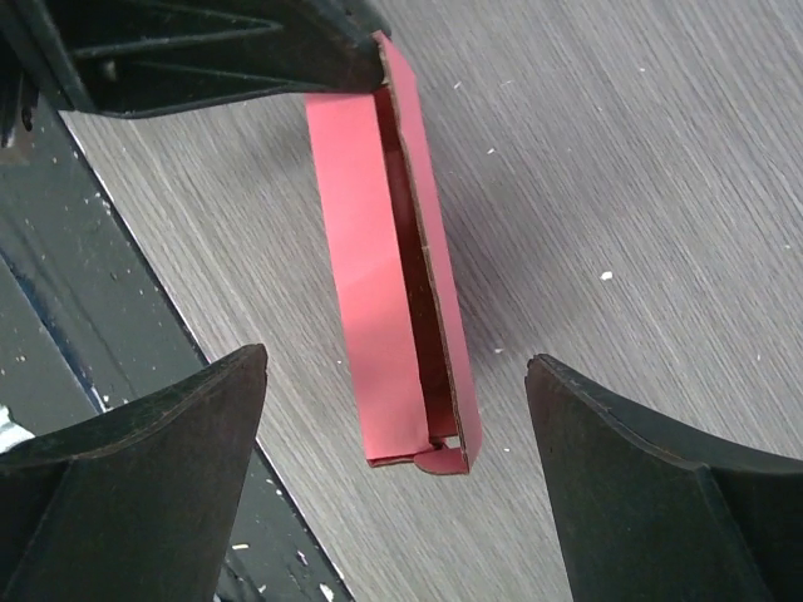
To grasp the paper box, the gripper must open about 3.7 cm.
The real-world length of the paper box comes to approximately 11.8 cm.
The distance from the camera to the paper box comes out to 15.4 cm.
